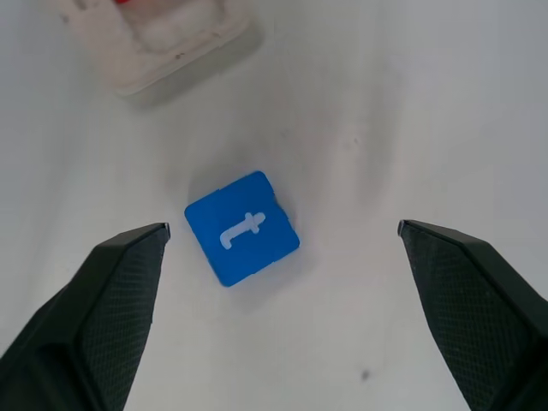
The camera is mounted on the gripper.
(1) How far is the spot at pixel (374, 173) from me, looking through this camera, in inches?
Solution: The depth is 5.7 inches.
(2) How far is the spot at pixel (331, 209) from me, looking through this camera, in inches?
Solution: The depth is 5.5 inches.
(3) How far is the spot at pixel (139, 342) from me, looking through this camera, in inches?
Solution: The depth is 3.1 inches.
